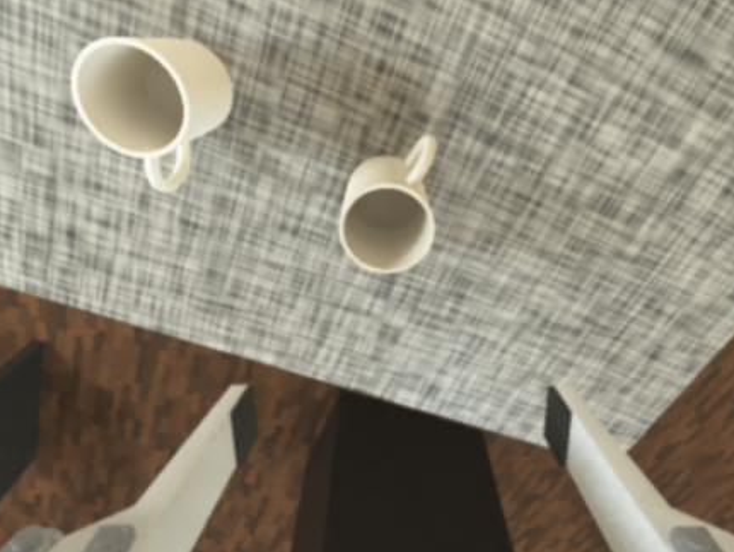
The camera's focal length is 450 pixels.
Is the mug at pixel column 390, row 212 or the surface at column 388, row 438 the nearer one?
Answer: the mug at pixel column 390, row 212
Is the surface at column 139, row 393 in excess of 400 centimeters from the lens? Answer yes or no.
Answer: no
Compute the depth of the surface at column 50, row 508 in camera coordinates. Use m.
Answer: 1.980 meters
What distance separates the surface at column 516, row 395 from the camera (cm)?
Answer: 54.8 centimeters
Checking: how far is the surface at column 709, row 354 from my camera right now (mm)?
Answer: 513 millimeters
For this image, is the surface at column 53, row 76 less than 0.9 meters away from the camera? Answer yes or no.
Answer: yes
